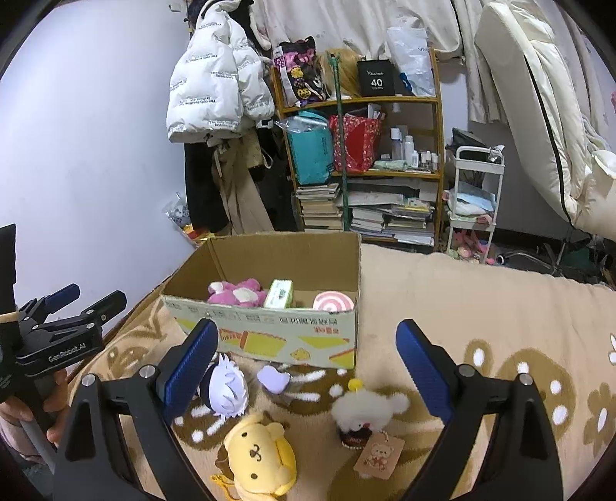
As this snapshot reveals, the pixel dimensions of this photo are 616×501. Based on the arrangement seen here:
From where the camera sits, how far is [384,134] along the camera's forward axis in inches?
37.72

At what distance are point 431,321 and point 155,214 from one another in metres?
1.27

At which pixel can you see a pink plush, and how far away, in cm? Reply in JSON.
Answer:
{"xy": [239, 293], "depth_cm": 32.9}

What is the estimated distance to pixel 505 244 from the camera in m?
1.01

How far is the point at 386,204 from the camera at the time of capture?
101.9 cm

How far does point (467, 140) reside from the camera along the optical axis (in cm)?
60.8

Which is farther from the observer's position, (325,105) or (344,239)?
(325,105)

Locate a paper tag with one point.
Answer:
(380, 456)

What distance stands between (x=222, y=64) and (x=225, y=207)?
2.250ft

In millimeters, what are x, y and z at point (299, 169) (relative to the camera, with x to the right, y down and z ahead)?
(-35, -386, 1021)

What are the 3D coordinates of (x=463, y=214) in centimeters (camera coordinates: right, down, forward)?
(58.8, -15.4, 74.7)

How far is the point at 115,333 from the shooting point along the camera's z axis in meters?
0.88

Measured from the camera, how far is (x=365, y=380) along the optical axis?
0.25 metres

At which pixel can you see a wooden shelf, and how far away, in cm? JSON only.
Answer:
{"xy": [385, 100], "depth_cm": 75.8}

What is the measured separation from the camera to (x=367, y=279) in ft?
1.33

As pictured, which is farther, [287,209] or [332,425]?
[287,209]

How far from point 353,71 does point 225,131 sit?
0.60 m

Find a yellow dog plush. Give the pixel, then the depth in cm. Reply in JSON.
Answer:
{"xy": [258, 455], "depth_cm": 16.0}

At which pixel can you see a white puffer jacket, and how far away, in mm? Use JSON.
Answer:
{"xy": [216, 84], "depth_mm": 653}

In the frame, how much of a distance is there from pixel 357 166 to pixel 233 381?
0.94 meters

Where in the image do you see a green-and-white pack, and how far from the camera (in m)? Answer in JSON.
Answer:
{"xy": [279, 295], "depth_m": 0.288}

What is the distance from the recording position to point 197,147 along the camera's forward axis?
91.7 centimetres

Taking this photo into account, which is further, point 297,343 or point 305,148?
point 305,148
